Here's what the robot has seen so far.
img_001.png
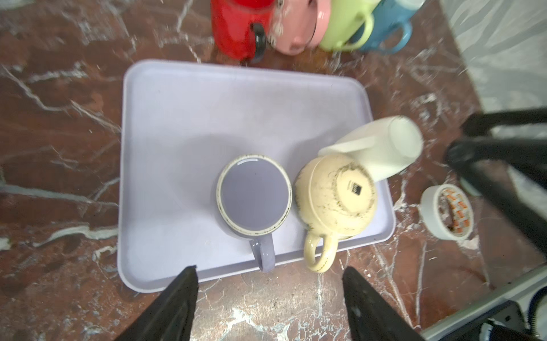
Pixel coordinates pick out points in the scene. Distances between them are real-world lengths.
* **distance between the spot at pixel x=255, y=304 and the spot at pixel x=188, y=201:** 14.8 centimetres
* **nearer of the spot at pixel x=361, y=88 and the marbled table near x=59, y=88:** the marbled table near x=59, y=88
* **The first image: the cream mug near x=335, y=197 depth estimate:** 20.4 centimetres
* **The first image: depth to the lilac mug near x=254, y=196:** 18.5 centimetres
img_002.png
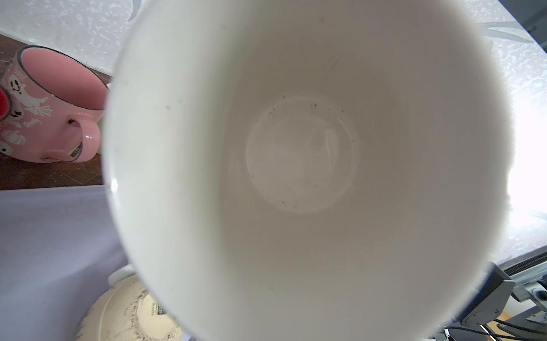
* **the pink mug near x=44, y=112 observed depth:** 21.8 centimetres
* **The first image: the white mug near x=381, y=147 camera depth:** 23.2 centimetres
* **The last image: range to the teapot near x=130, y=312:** 18.5 centimetres
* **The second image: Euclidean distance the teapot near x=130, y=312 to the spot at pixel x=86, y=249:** 13.3 centimetres
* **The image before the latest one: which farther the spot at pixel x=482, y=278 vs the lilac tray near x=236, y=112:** the spot at pixel x=482, y=278
